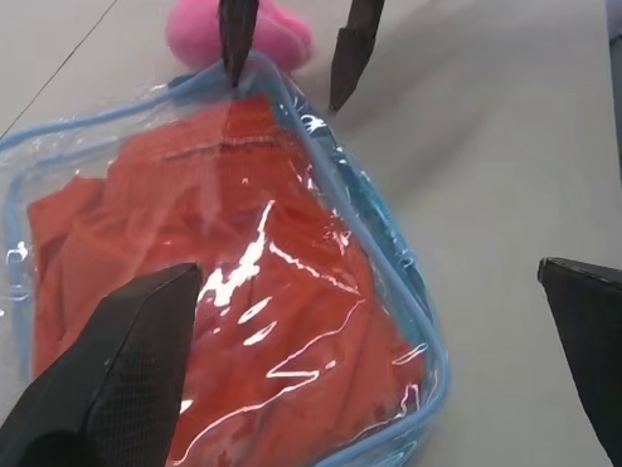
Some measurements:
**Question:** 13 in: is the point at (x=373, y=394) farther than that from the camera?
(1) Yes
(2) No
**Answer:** (2) No

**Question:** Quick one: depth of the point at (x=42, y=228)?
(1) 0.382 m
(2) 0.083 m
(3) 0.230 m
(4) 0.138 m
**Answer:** (3) 0.230 m

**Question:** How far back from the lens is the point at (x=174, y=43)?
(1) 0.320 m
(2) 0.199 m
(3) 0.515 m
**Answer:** (1) 0.320 m

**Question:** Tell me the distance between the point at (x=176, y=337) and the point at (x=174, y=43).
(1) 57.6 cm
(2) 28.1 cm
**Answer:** (2) 28.1 cm

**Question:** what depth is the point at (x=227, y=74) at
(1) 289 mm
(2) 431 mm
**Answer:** (1) 289 mm

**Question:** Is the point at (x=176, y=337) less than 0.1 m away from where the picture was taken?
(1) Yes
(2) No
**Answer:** (1) Yes

